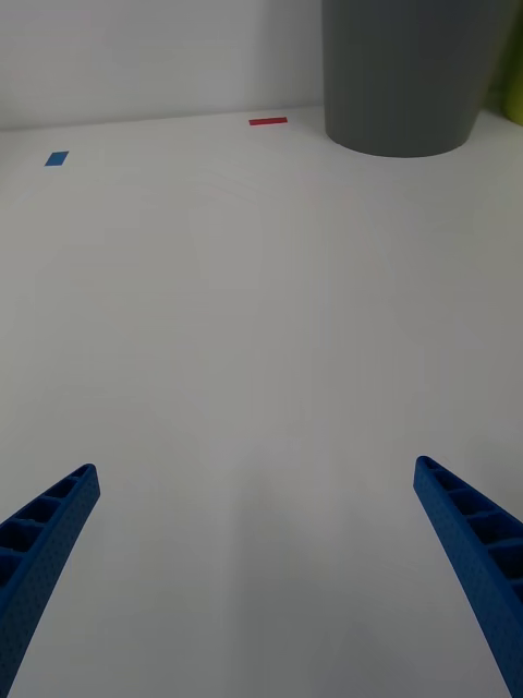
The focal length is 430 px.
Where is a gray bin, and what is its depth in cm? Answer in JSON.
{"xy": [403, 75], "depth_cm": 37.6}
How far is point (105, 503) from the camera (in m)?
0.19
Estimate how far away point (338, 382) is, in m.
0.23
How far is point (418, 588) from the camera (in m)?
0.16
